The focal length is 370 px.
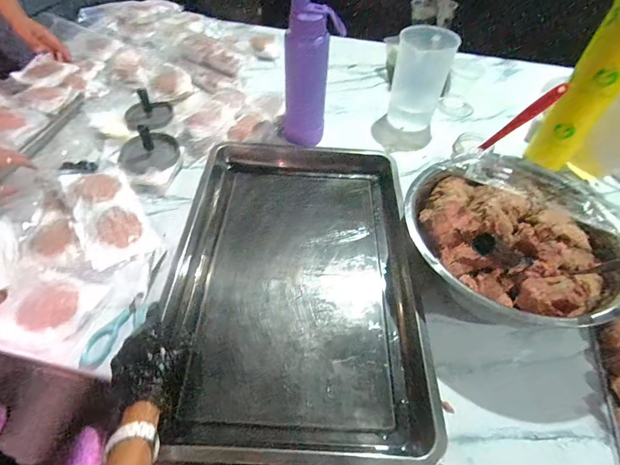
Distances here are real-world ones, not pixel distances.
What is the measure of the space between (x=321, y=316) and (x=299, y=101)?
457 mm

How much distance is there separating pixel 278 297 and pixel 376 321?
0.160m

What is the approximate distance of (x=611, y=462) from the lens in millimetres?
467

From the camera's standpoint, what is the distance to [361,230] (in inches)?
27.36

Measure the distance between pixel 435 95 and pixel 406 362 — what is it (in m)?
0.629

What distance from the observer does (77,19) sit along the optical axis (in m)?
1.086

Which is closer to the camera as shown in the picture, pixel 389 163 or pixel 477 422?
pixel 477 422

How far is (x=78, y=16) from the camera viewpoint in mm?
1092

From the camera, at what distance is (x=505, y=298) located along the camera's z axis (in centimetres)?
57.9

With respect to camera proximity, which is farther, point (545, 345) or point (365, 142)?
point (365, 142)

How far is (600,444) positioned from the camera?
1.574 ft

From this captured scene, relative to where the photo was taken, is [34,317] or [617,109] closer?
[34,317]

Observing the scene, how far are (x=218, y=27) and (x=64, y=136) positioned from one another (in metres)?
0.619

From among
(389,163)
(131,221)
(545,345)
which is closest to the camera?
(545,345)

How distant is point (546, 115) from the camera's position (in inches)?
30.86

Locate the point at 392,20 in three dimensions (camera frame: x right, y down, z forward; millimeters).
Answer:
(228, -590, 1018)

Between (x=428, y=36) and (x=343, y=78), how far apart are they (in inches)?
11.51

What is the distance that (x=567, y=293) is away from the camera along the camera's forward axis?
20.81 inches

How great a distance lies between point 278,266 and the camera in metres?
0.638

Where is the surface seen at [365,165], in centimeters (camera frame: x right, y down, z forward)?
(11.7, -14.4, 78.2)

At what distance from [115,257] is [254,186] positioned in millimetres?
288

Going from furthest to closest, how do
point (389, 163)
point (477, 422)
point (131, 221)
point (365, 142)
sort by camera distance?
point (365, 142)
point (389, 163)
point (131, 221)
point (477, 422)

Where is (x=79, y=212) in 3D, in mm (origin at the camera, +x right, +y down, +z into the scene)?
(-406, -35, 646)
